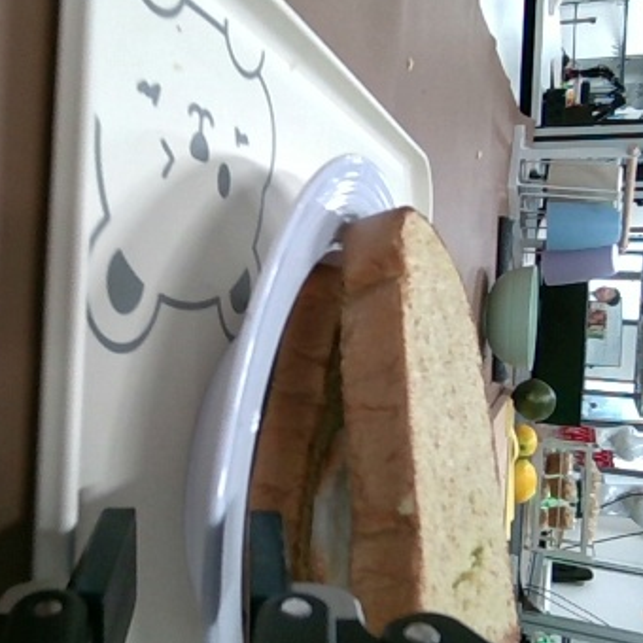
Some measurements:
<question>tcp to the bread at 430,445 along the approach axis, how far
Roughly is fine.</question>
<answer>Roughly 4 cm.</answer>
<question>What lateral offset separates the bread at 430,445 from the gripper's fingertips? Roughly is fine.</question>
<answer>6 cm right.</answer>
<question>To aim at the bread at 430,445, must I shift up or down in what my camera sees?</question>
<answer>Up.</answer>
